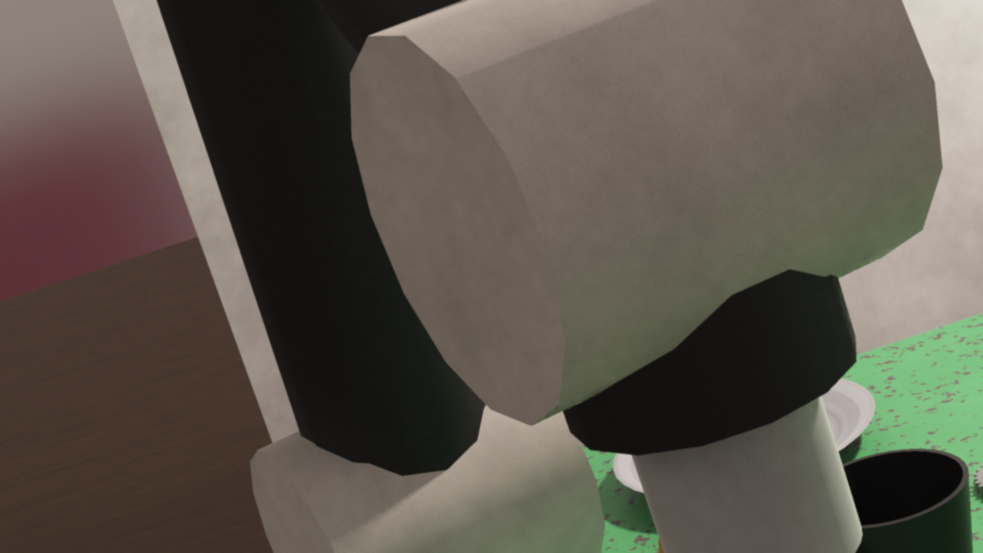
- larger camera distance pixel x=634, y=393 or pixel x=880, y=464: Pixel x=880, y=464
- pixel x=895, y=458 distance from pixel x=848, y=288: 70.0 centimetres
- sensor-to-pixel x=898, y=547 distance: 94.7 centimetres
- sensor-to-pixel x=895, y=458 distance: 102.0 centimetres
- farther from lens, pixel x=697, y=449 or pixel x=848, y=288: Pixel x=848, y=288
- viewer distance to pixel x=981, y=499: 110.8 centimetres
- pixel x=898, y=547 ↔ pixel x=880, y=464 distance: 8.4 centimetres
